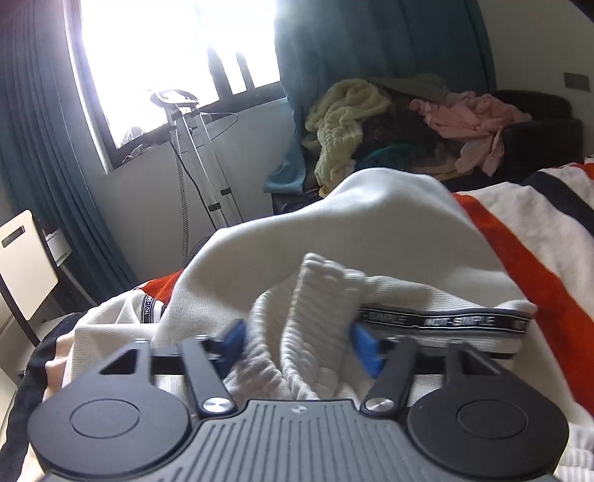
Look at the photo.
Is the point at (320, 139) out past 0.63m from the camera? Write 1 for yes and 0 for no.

1

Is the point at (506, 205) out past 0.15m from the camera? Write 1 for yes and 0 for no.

1

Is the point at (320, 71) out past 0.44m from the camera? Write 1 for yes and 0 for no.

1

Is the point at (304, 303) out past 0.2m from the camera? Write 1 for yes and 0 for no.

0

